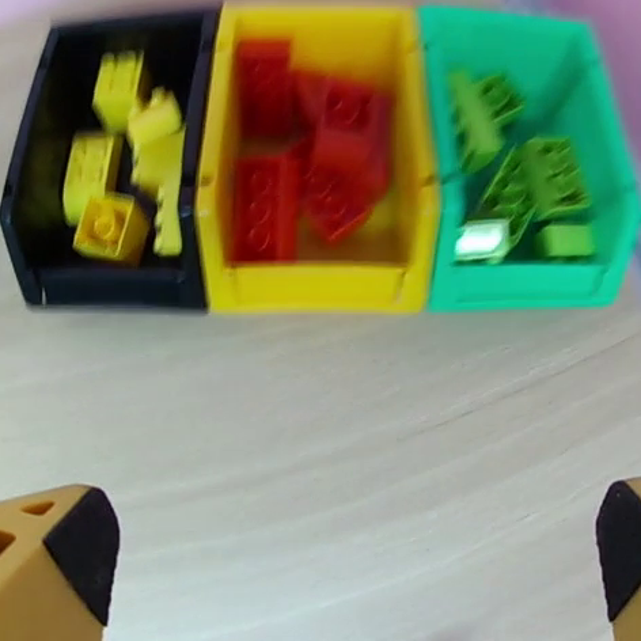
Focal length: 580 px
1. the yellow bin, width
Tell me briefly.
The yellow bin measures 12.1 centimetres across.
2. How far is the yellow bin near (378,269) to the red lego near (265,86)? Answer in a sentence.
The Euclidean distance from the yellow bin near (378,269) to the red lego near (265,86) measures 13.7 centimetres.
